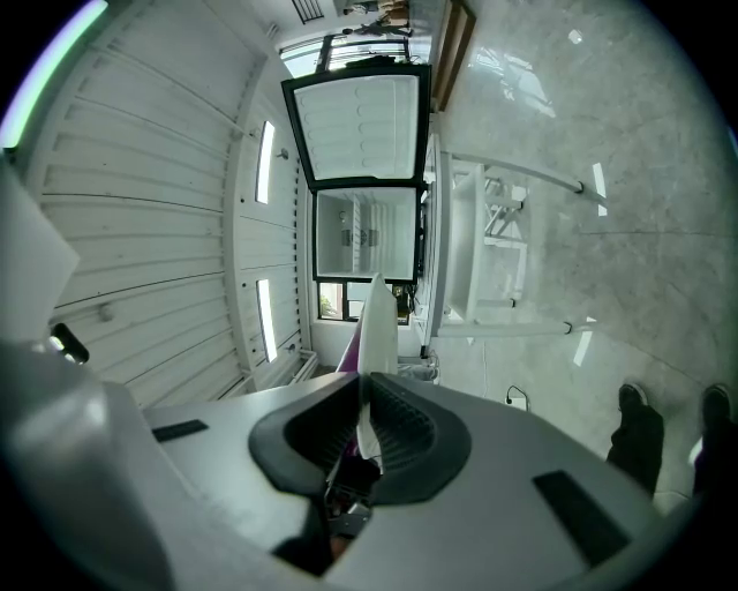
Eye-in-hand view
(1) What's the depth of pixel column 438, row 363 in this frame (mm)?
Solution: about 2641 millimeters
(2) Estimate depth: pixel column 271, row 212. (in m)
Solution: about 2.692 meters
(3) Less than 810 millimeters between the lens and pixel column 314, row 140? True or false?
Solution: true
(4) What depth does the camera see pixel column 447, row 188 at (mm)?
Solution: about 538 millimeters
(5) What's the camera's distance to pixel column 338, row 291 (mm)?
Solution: about 3896 millimeters
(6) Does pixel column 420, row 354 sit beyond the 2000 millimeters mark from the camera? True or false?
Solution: true
